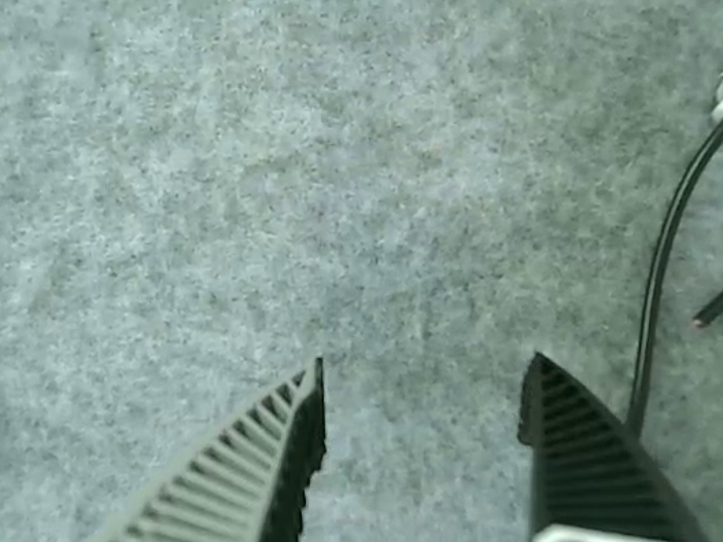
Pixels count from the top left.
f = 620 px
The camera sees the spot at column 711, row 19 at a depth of 15cm.
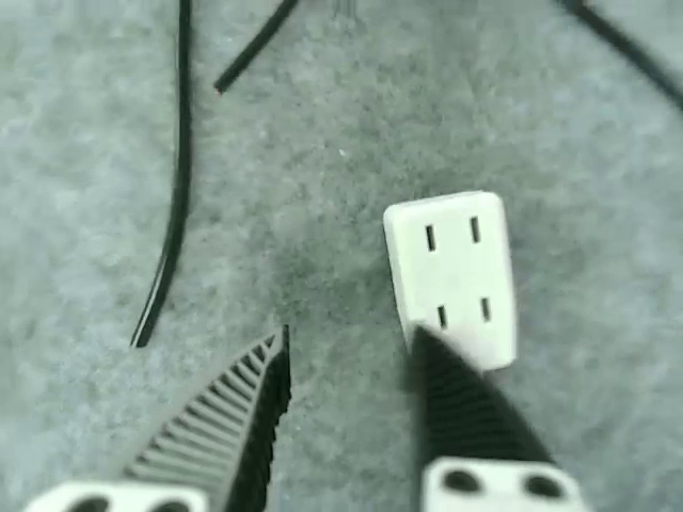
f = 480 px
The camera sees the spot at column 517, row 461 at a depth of 8cm.
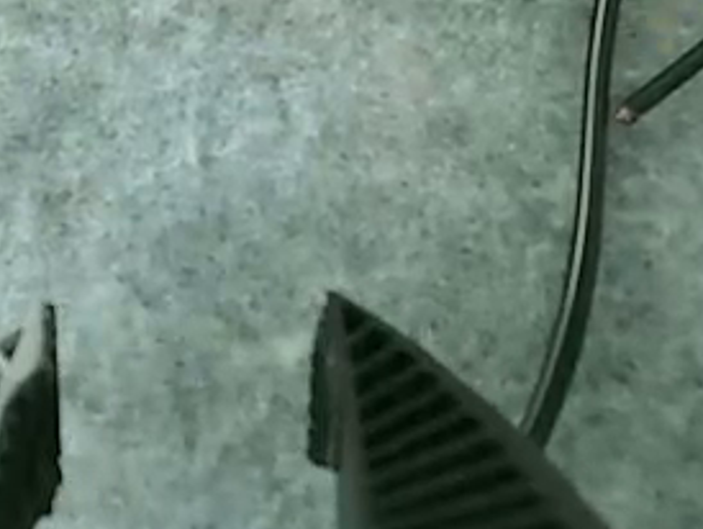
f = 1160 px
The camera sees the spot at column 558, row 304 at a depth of 16cm.
